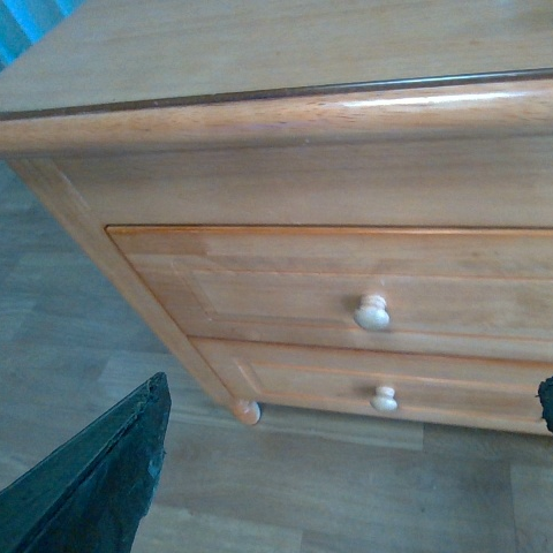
**Question:** After spinning the image half a turn, is the knob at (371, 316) on the left-hand side? Answer in JSON.
**Answer:** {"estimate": "yes"}

**Question:** Facing the lens head-on, would the knob be off to your left or right? Answer in JSON.
**Answer:** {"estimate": "left"}

